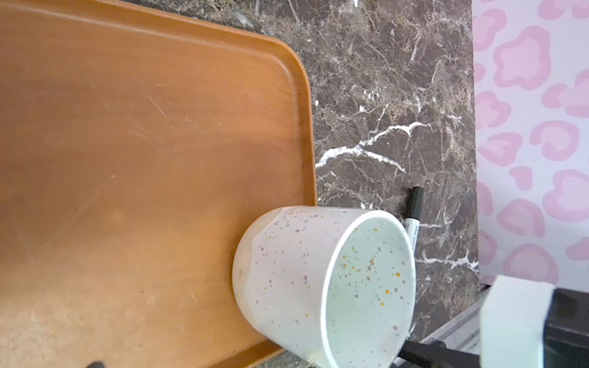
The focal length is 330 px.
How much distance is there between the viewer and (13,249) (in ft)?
0.485

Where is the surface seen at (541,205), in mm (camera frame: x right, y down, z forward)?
(388, 33, 561)

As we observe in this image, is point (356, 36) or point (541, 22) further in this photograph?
point (541, 22)

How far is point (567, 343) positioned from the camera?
0.123 meters

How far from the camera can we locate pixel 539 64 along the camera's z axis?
1.816 feet

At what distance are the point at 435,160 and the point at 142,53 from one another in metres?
0.384

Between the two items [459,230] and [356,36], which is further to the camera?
[459,230]

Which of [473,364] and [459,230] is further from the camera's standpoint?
[459,230]

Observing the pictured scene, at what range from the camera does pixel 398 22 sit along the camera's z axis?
0.397 m

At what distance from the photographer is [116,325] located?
178 mm

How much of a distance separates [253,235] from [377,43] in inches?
10.03

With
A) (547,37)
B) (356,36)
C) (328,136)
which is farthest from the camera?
(547,37)

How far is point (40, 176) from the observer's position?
0.156 m

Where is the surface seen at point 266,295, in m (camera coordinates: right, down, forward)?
(-0.017, 0.061, 0.191)

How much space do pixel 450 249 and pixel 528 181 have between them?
0.673ft

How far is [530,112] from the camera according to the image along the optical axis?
0.564 m

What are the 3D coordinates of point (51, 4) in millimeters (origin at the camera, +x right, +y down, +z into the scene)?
(-124, -86, 159)

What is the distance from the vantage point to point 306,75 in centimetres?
29.4

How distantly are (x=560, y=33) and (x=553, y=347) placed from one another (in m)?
0.571

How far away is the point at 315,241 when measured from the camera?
0.182 m

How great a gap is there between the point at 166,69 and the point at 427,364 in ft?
0.762

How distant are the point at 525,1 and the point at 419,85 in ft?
0.955

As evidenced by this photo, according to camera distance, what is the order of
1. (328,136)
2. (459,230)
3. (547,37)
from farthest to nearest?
(547,37)
(459,230)
(328,136)
